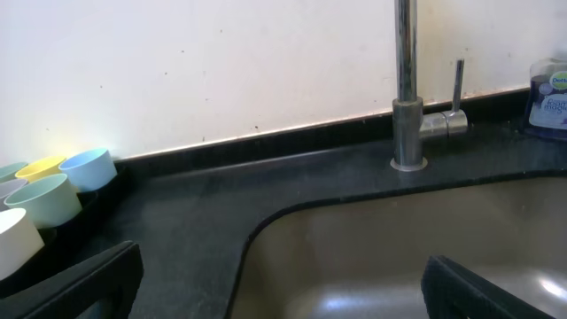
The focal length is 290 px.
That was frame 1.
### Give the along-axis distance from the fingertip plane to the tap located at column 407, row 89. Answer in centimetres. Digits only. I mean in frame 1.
30.4

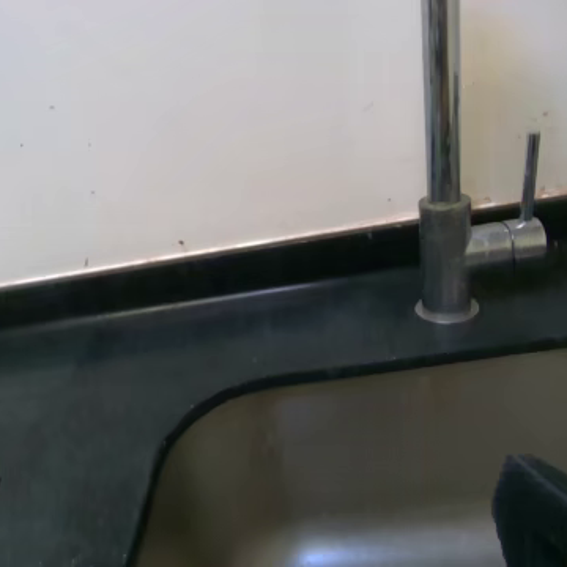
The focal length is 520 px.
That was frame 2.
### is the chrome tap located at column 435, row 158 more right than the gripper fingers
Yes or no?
Yes

